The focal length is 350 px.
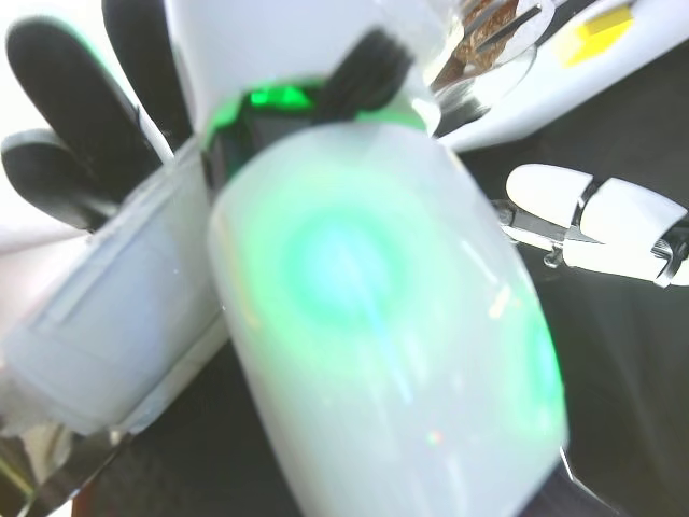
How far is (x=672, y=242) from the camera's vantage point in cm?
17.4

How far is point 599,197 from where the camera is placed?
7.13 inches

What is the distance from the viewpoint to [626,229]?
18.1 centimetres
